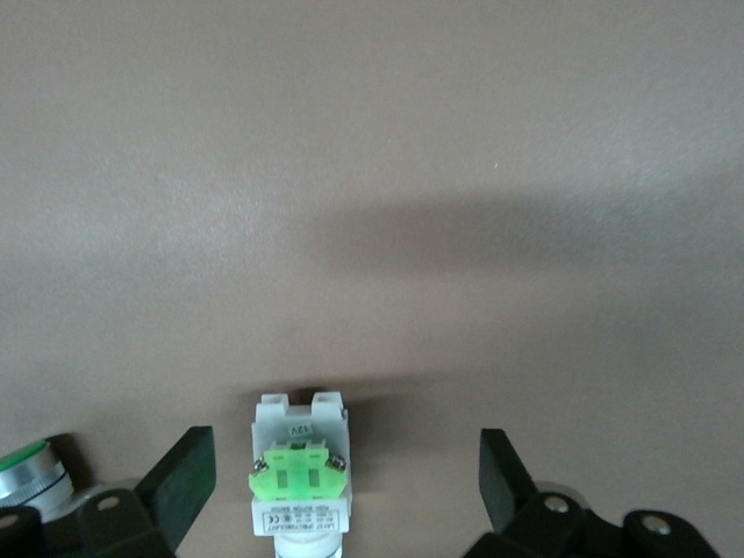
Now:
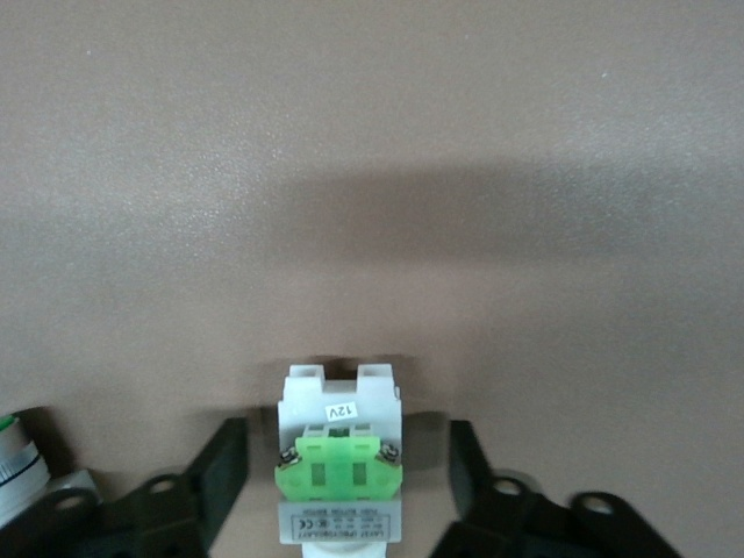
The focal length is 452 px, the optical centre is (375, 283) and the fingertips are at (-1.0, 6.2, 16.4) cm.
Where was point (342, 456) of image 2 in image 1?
[300, 464]
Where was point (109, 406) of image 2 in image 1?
[121, 431]
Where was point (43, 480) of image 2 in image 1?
[68, 492]
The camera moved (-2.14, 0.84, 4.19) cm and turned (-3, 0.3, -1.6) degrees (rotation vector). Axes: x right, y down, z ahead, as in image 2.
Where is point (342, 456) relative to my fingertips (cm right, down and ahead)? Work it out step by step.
Match in image 1: (300, 464)
Lens distortion: small
Corrected for the turn = (300, 464) rotated by (3, -0.3, 1.6) degrees = (294, 435)
Shift in x = 294 - 342 = -48 px
Pixels from centre = 294 - 375 = -81 px
Depth = (focal length × move right - pixels from centre × move ahead) / shift = (452 × (-2.14) - (-81) × 4.19) / (-48) = (-967.28 - (-339.39)) / (-48) = -627.89 / (-48) = 13.1 cm
Right of the camera = (x - centre x) × depth / focal length = (342 - 375) × 13.1 / 452 = -1.0 cm
Down from the camera = (y - centre y) × depth / focal length = (456 - 283) × 13.1 / 452 = 5.0 cm
Offset = (right, down, depth) - fingertips = (-1.0, 5.0, 13.1) - (-1.0, 6.2, 16.4) = (0.0, -1.2, -3.3) cm
Between the fingers? maybe
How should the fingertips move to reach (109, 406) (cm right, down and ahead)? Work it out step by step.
Match in image 1: (121, 431)
Lens distortion: small
Corrected for the turn = (121, 431) rotated by (3, -0.3, 1.6) degrees = (118, 399)
Shift in x = 118 - 109 = 9 px, too small to triangulate
Depth ≈ 15.3 cm
Right of the camera = (x - centre x) × depth / focal length = (109 - 375) × 15.3 / 452 = -9.0 cm
Down from the camera = (y - centre y) × depth / focal length = (406 - 283) × 15.3 / 452 = 4.2 cm
Offset = (right, down, depth) - fingertips = (-9.0, 4.2, 15.3) - (-1.0, 6.2, 16.4) = (-8.0, -2.0, -1.1) cm
Between the fingers? no
